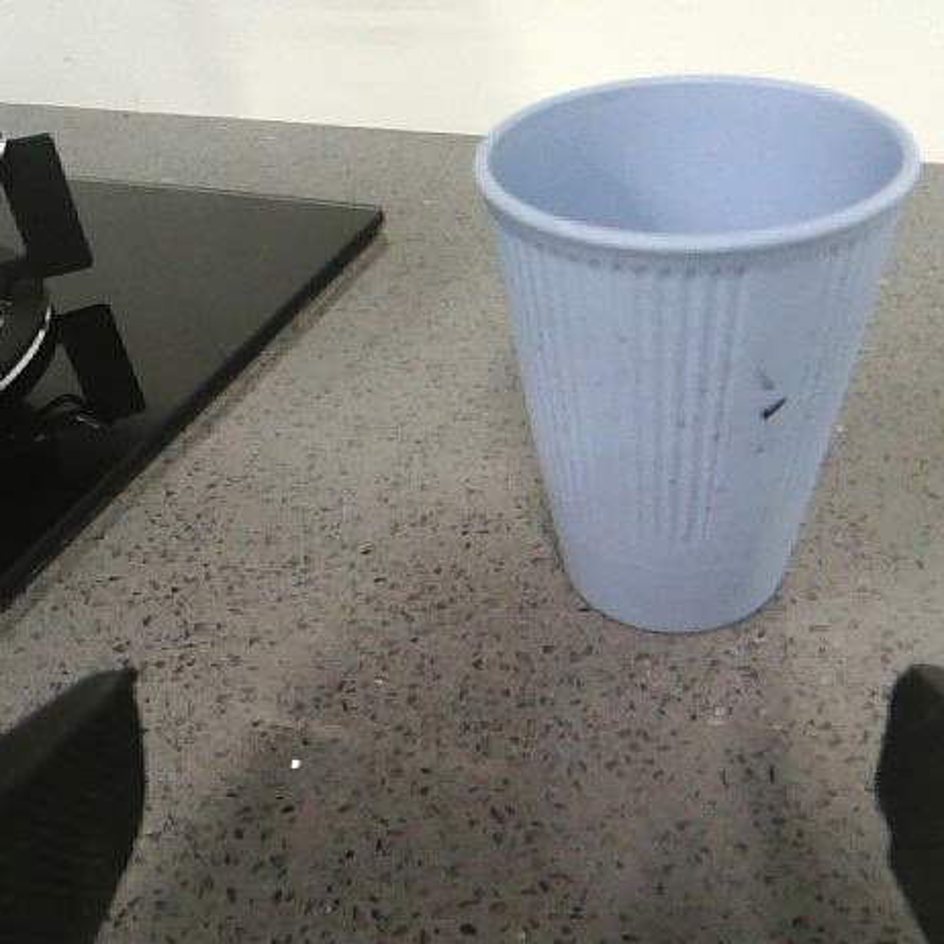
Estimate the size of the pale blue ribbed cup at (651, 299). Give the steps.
Real size ≈ 11.3 cm
Opposite edges: (565, 563), (725, 78)
Size in the image = √((725 - 565)² + (563 - 78)²) = 511 px
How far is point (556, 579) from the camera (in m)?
0.253
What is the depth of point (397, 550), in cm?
26.6
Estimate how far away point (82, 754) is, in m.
0.089
